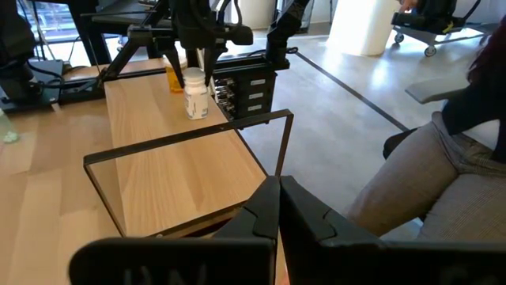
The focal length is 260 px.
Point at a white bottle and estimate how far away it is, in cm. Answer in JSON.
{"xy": [194, 75], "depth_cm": 42.9}
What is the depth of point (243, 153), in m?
0.421
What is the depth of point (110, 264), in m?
0.035
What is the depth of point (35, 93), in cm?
53.5
